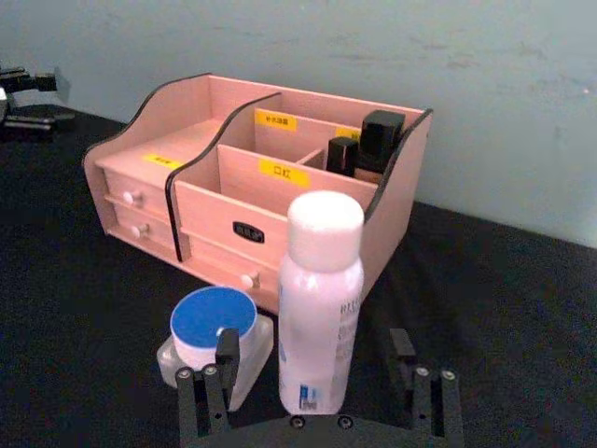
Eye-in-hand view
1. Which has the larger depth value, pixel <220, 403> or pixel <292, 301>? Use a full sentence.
Of pixel <220, 403> and pixel <292, 301>, the one sitting further away is pixel <292, 301>.
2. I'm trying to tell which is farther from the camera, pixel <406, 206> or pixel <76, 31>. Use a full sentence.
Given pixel <406, 206> and pixel <76, 31>, the farther one from the lens is pixel <76, 31>.
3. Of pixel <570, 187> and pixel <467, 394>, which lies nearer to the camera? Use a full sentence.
When pixel <570, 187> and pixel <467, 394> are compared by distance to the camera, the closer is pixel <467, 394>.
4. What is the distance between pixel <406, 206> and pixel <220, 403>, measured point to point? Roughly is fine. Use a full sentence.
The vector from pixel <406, 206> to pixel <220, 403> has a length of 29 cm.
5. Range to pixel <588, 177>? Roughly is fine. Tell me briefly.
Looking through the camera, pixel <588, 177> is about 38 cm away.
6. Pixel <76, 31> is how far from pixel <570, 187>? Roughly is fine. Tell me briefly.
Pixel <570, 187> and pixel <76, 31> sit about 82 cm from each other.
